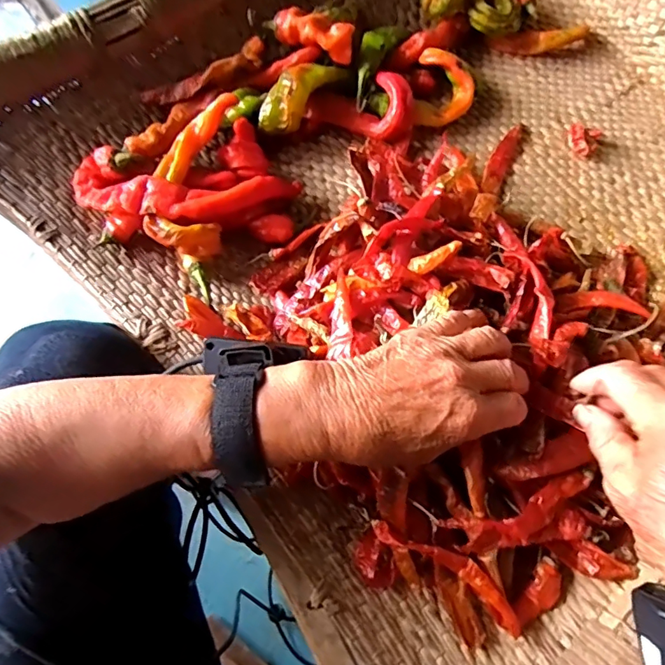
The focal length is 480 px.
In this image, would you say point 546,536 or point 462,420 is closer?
point 462,420

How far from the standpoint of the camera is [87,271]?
392mm

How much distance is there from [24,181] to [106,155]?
7.2 cm

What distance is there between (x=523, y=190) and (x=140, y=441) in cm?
37.9

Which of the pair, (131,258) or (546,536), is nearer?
(546,536)

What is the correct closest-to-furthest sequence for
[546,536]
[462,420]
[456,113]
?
[462,420] → [546,536] → [456,113]

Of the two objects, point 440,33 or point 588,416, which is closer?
point 588,416

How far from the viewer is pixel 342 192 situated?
0.445 m

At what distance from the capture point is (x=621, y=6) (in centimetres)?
46.3

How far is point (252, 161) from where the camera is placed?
1.404 feet

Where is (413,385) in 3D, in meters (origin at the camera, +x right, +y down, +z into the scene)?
(0.044, 0.029, 0.261)

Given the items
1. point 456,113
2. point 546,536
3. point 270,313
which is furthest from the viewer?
point 456,113

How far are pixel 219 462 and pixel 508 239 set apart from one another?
28.1 cm

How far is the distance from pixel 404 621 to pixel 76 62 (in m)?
0.490

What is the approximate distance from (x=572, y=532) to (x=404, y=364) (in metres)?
0.157

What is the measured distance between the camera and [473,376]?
0.879 ft

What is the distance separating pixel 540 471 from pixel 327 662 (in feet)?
0.607

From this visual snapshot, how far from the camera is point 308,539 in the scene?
332 millimetres

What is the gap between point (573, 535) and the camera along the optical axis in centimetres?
29.6

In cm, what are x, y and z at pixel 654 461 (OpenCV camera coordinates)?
(15.2, 6.1, 22.1)

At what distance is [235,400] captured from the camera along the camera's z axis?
0.256 metres

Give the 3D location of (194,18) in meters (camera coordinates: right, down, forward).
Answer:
(-0.118, -0.270, 0.425)

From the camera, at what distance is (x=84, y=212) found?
407 millimetres
